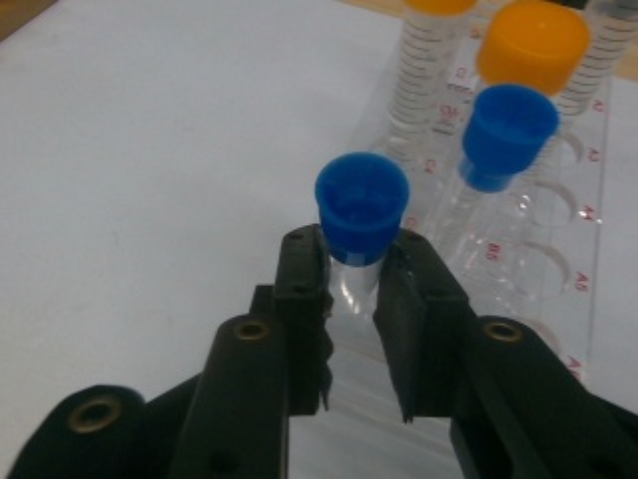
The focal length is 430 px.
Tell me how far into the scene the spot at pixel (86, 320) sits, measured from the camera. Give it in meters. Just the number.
0.187
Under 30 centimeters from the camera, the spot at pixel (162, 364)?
Yes
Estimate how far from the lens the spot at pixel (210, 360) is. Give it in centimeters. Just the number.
6.4
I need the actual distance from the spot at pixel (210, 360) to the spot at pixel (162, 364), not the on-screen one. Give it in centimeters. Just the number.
12.8
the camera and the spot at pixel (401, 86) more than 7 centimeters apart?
Yes
